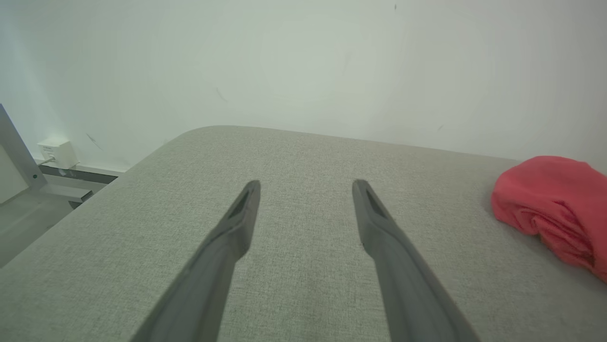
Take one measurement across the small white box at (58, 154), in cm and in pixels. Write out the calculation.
Real size ≈ 10.6 cm
Edge pixels: (51, 138), (64, 168)
Size in the image = sqrt((64 - 51)^2 + (168 - 138)^2) = 33 px
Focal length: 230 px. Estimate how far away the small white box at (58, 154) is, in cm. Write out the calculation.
Depth = focal length * real size / size in the image = 230 * 10.6 / 33 = 73.9 cm
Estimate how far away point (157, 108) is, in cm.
63.9
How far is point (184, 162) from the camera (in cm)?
34.3
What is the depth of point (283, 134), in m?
0.446
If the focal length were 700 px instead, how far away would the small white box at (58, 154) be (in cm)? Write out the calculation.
Depth = focal length * real size / size in the image = 700 * 10.6 / 33 = 224.8 cm
